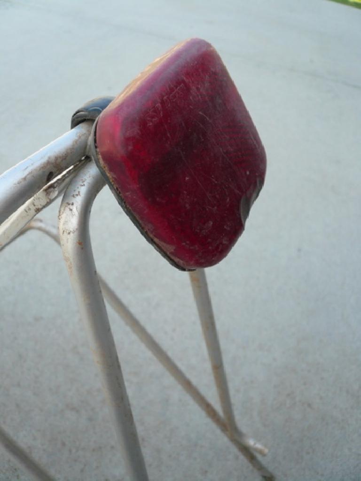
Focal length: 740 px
distance from camera to point <222, 90>: 313 mm.
distance from camera to the scratched red lens @ <183, 156>: 288 mm.
distance from camera to the black rubber mount @ <122, 202>: 281 mm.
distance from camera to point <137, 192>: 276 mm.
distance from camera to point <176, 195>: 287 mm.
distance from camera to point <159, 170>: 278 mm.
distance between the black rubber mount @ <122, 202> and the scratched red lens @ <183, 156>: 30 mm.
